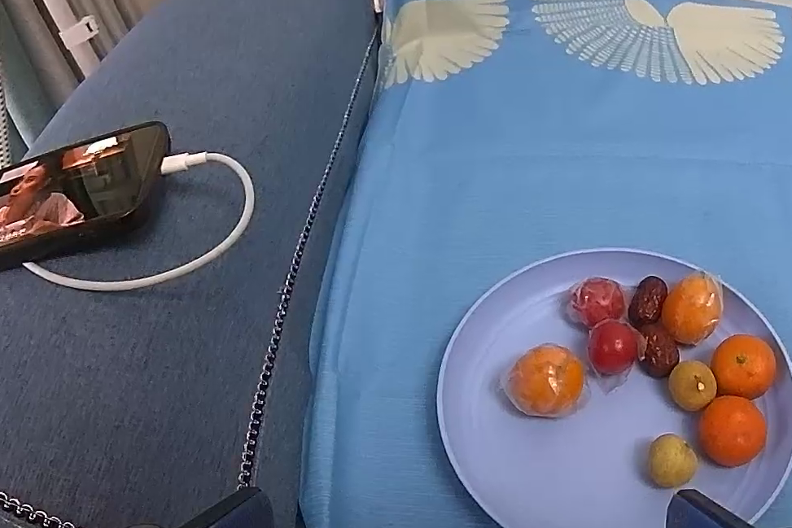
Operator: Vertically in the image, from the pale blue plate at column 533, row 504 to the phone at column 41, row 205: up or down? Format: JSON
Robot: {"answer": "up"}
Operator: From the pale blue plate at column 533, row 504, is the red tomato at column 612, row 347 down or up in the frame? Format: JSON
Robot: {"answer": "up"}
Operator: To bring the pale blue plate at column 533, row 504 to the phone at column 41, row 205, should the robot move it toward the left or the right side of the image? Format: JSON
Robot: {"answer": "left"}
